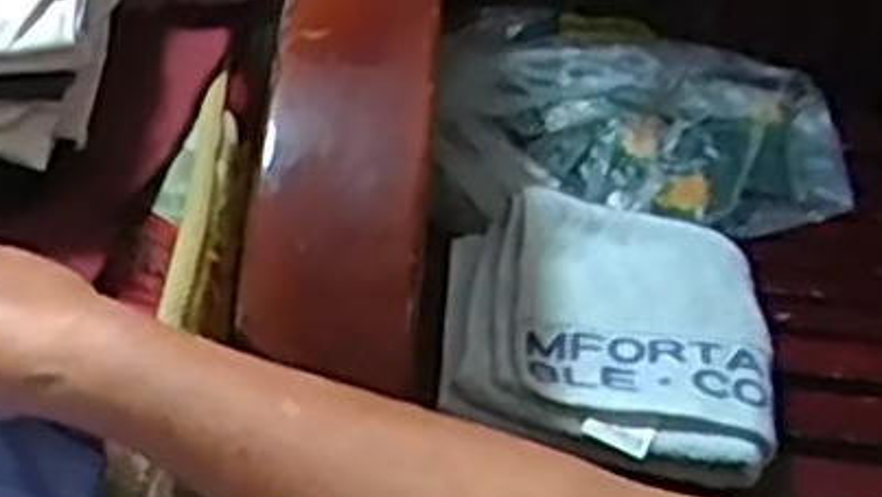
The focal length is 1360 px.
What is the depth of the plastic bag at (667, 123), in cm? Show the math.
Edges: (436, 123), (839, 133)
Real span ~ 28.8 cm
Apparent span = sqrt((839 - 436)**2 + (133 - 123)**2) = 403 px
Depth = focal length * real span / apparent span = 1360 * 28.8 / 403 = 97.2 cm
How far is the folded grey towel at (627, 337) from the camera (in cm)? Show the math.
Edges: (441, 341), (772, 343)
Real span ~ 19.0 cm
Apparent span = sqrt((772 - 441)**2 + (343 - 341)**2) = 331 px
Depth = focal length * real span / apparent span = 1360 * 19.0 / 331 = 78.1 cm
